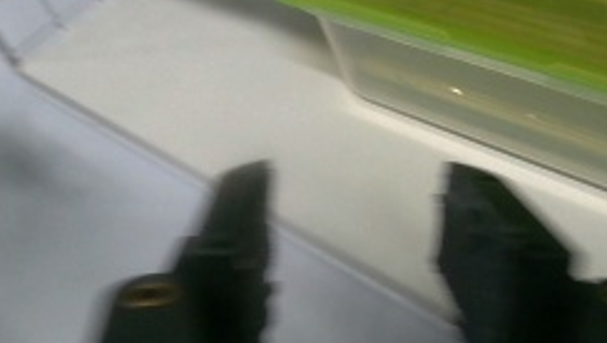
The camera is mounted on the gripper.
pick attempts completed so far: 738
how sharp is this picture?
it's pretty blurry, especially around the gripper fingers.
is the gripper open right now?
yes, it's open
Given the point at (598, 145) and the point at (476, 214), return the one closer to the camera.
The point at (476, 214)
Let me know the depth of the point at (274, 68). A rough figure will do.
Approximately 220 mm
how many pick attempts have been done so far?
738 pick attempts
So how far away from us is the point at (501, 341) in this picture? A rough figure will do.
Approximately 79 mm
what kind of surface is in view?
it's a plain, off-white flat surface with a bluish-grey area beside it.
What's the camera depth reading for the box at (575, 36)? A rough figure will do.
Approximately 201 mm
